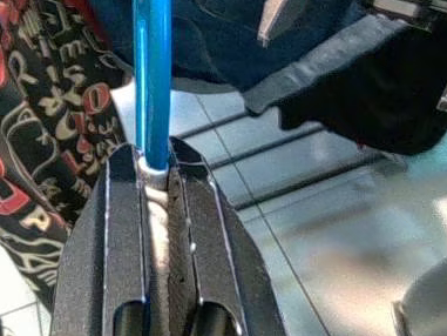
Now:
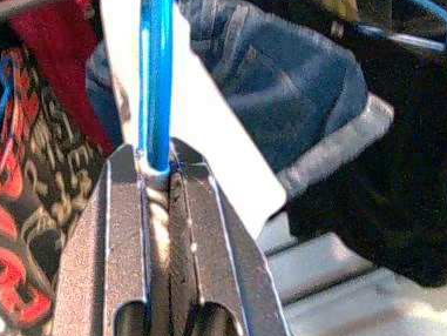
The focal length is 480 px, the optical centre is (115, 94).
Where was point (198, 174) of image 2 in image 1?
on the gripper
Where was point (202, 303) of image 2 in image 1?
on the gripper
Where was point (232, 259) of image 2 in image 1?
on the gripper
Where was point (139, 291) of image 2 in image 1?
on the gripper
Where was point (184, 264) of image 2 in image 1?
on the gripper
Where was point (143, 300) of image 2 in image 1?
on the gripper
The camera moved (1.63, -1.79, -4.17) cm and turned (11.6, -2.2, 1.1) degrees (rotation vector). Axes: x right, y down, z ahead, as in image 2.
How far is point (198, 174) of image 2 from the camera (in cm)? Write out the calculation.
Same point in image 1: it moves with the camera, so can't triangulate
Estimated depth ≈ 8.6 cm
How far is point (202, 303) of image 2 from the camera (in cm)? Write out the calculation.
Same point in image 1: it moves with the camera, so can't triangulate
Estimated depth ≈ 6.6 cm
